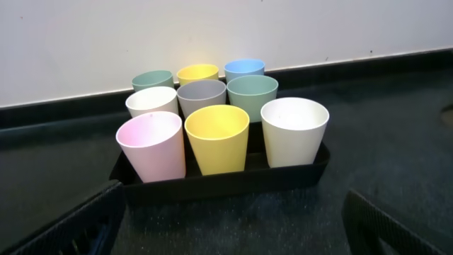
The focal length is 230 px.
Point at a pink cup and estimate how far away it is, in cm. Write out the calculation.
Location: (154, 128)
Opposite edges: (146, 113), (155, 181)
Apparent size = √((155 - 146)² + (181 - 113)²) = 69 px
Physical size ≈ 8.3 cm
Distance = focal length · physical size / apparent size = 230 · 8.3 / 69 = 27.7 cm
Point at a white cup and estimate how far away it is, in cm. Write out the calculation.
Location: (294, 116)
Opposite edges: (293, 97), (299, 164)
Apparent size = √((299 - 293)² + (164 - 97)²) = 67 px
Physical size ≈ 8.2 cm
Distance = focal length · physical size / apparent size = 230 · 8.2 / 67 = 28.1 cm
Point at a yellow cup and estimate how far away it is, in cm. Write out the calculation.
Location: (216, 126)
Opposite edges: (215, 106), (222, 172)
Apparent size = √((222 - 215)² + (172 - 106)²) = 66 px
Physical size ≈ 8.2 cm
Distance = focal length · physical size / apparent size = 230 · 8.2 / 66 = 28.6 cm
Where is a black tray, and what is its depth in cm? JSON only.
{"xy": [262, 179], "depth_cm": 26.8}
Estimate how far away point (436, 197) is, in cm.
25.1
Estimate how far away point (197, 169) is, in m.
0.31
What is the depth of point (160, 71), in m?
0.43
